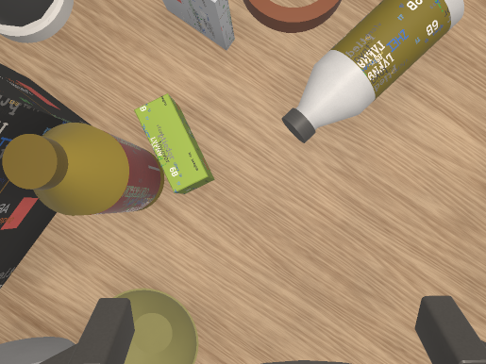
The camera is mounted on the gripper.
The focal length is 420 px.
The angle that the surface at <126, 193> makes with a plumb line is 0 deg.
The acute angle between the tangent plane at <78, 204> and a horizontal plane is 63 deg.
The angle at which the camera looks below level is 86 deg.
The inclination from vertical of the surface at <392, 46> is 75 deg.
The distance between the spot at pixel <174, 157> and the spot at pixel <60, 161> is 13 cm.
